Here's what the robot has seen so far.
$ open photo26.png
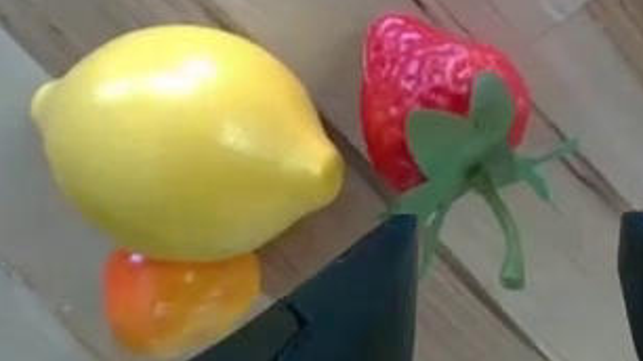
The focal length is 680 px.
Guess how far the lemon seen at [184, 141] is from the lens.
12.1 cm
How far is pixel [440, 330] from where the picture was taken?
16.4 cm
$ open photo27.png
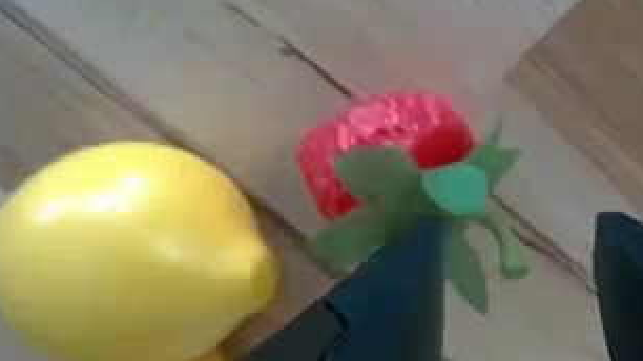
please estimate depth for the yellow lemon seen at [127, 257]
12.8 cm
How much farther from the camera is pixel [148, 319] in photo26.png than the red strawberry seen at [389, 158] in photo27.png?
2.5 cm
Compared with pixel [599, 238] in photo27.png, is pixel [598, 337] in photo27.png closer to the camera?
no
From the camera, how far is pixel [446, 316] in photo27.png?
15.3 cm
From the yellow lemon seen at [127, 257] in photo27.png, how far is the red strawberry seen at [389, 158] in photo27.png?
4.8 cm
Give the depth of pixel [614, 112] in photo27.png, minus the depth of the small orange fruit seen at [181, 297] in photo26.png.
-2.1 cm
